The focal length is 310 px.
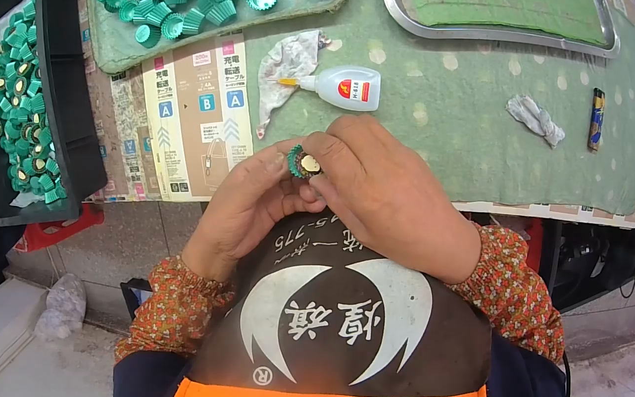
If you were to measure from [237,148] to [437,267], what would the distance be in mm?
249

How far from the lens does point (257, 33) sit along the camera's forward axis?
29.8 cm

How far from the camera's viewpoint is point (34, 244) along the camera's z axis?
858 mm

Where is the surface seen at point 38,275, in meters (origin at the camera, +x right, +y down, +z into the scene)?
(-2.197, 0.575, 1.615)

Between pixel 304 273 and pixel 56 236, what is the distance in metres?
1.308

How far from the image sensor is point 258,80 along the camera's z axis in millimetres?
311

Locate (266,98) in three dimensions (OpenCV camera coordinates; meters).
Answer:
(-0.051, -0.109, 0.313)

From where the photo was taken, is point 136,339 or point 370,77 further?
point 136,339

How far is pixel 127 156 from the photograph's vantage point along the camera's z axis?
366 mm

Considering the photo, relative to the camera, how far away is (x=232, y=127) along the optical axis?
33.7 cm

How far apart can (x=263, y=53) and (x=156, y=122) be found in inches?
6.52

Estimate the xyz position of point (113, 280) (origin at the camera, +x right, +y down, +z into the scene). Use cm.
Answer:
(-121.6, 47.9, 149.3)

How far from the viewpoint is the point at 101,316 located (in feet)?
5.130

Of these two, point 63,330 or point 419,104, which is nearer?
point 419,104

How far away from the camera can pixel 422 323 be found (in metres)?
0.207

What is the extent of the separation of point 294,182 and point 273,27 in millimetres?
175

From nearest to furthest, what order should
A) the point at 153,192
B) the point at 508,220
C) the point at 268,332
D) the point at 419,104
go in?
the point at 268,332
the point at 419,104
the point at 153,192
the point at 508,220

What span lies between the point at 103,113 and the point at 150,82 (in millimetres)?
100

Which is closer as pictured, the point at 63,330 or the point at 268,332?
the point at 268,332

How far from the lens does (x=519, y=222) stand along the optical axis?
1.090 m

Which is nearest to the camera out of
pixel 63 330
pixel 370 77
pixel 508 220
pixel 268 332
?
pixel 268 332

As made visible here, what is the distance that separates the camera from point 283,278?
0.885 feet

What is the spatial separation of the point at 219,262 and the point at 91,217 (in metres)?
1.349
